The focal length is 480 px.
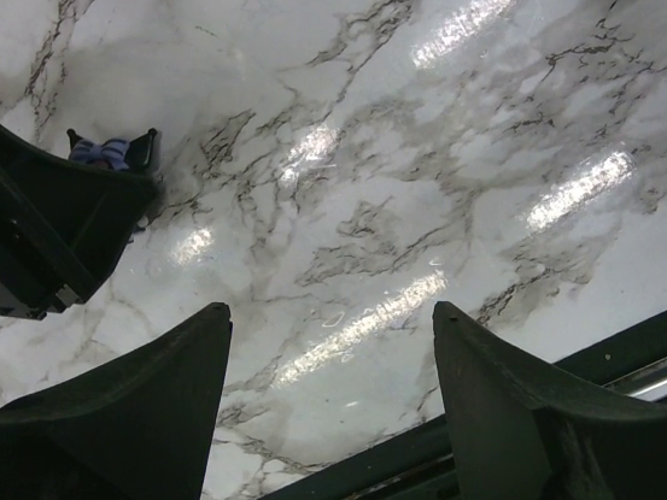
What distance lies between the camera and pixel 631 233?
229 mm

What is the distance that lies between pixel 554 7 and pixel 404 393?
0.22 m

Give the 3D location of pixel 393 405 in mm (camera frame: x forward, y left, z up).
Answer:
(289, -37, -96)

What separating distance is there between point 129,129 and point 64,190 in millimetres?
77

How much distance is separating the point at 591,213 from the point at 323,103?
0.485ft

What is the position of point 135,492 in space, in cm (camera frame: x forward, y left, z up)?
(8.3, 3.5, -4.2)

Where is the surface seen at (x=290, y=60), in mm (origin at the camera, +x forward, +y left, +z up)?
(248, 23, 99)

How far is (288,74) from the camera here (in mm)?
250

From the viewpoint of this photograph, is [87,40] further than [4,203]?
Yes

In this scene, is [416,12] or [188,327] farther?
[416,12]

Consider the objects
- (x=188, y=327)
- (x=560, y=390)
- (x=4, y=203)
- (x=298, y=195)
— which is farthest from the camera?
(x=298, y=195)

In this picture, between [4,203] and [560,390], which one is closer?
[560,390]

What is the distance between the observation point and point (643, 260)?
0.758 ft

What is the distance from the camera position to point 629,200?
0.740ft

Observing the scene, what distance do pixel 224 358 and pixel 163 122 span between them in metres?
0.18

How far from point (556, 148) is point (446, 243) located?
7.2cm

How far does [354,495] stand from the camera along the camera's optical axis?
31.9cm

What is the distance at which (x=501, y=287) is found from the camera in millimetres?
253

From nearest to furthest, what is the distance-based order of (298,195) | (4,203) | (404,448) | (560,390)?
(560,390) < (4,203) < (298,195) < (404,448)

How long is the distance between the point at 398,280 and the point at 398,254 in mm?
15

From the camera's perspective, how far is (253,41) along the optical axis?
0.25 meters

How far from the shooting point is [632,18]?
20.5 cm

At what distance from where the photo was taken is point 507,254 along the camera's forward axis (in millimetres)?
247
